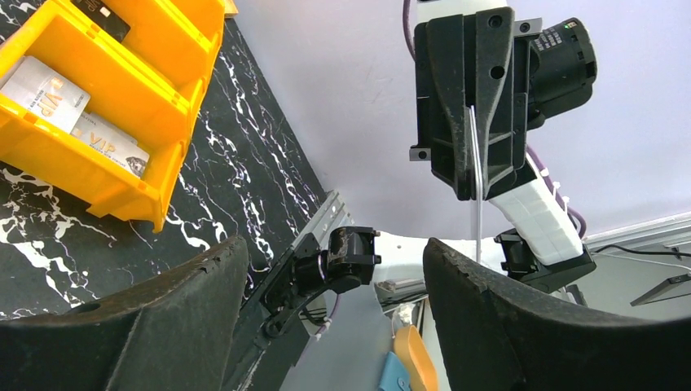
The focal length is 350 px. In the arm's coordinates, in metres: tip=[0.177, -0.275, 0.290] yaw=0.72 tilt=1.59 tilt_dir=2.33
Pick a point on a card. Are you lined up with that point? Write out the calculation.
Card: pixel (477, 191)
Where the gripper would land, going straight down: (11, 352)
Gap right in the picture ≈ 0.041 m
Gap up in the picture ≈ 0.033 m
Picture right, in the arm's axes = (cos(yaw), sin(yaw)) = (cos(0.72), sin(0.72)) = (0.752, 0.659)
Picture up, in the arm's axes = (-sin(yaw), cos(yaw)) = (-0.659, 0.752)
Move = gap right · picture right + gap up · picture up = 0.041 · (0.752, 0.659) + 0.033 · (-0.659, 0.752) = (0.009, 0.052) m
Target = tip + move = (0.177, -0.275) + (0.009, 0.052) = (0.186, -0.223) m
Length of the move = √(0.009² + 0.052²) = 0.053 m
Lined up (within 0.02 m)? 0.053 ≥ 0.02, so no
